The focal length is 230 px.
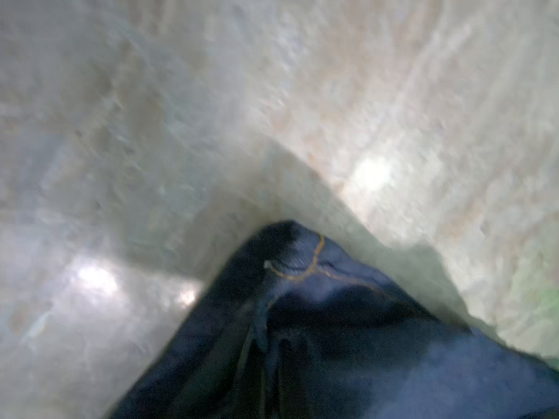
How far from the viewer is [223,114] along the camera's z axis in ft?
0.241

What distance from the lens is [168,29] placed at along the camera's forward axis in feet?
0.200

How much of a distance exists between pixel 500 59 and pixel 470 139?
0.107ft

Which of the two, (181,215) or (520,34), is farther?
(520,34)

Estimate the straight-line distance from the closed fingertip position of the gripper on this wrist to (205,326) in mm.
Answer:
28

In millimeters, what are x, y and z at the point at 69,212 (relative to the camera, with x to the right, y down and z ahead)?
(-61, 1, 65)

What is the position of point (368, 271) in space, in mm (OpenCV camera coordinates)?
(47, 31, 128)

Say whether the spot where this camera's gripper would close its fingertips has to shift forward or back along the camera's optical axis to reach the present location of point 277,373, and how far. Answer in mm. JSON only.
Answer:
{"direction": "back", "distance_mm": 21}

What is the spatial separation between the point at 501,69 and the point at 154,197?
16.0cm

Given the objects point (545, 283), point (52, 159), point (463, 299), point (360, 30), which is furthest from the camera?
point (545, 283)

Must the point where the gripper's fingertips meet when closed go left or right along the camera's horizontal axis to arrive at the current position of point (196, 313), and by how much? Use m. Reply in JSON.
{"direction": "left", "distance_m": 0.029}

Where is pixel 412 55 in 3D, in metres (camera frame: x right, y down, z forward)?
(0.050, -0.055, 0.094)

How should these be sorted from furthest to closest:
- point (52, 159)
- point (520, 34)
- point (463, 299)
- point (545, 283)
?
1. point (545, 283)
2. point (463, 299)
3. point (520, 34)
4. point (52, 159)

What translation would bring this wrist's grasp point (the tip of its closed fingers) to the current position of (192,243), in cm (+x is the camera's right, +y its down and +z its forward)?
(-2.6, -4.1, -0.8)

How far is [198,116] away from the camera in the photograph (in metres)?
0.071

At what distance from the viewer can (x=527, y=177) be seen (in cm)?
16.1

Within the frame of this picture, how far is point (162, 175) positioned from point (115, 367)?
0.077 meters

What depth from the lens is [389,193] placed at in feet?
0.380

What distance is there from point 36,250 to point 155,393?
7.5 cm

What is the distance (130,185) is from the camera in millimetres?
70

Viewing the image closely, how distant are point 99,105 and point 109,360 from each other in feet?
0.288

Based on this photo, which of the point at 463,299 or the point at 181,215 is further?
the point at 463,299

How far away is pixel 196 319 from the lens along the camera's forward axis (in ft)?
0.315

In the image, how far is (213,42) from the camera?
0.217ft

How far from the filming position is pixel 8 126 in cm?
5.4

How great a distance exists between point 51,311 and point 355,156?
12.1cm

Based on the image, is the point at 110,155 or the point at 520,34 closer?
the point at 110,155
